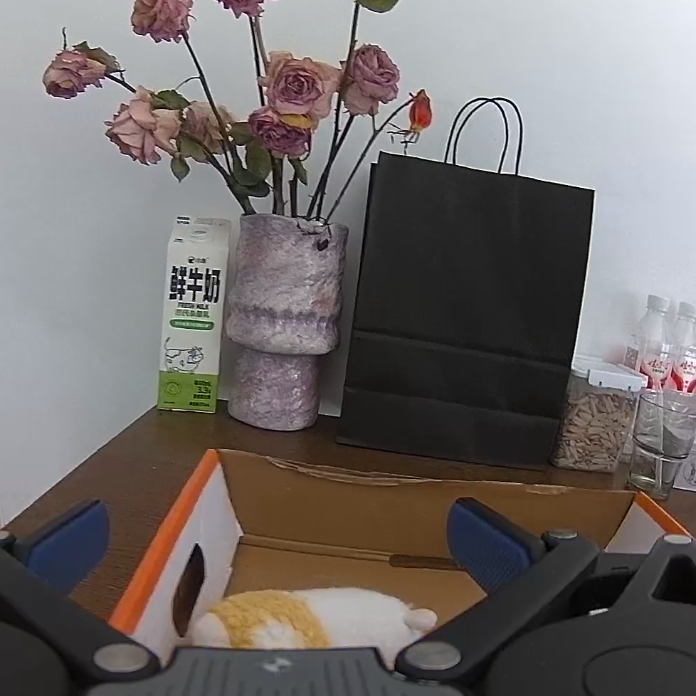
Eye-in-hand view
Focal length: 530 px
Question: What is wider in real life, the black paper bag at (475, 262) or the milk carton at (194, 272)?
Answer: The black paper bag

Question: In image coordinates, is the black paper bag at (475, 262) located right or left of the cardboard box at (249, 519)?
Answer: Right

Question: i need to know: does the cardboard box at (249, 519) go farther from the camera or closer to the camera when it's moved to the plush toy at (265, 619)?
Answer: Closer

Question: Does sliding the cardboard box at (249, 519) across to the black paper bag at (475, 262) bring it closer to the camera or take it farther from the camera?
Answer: Farther

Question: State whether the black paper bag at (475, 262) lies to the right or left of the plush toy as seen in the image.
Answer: Right

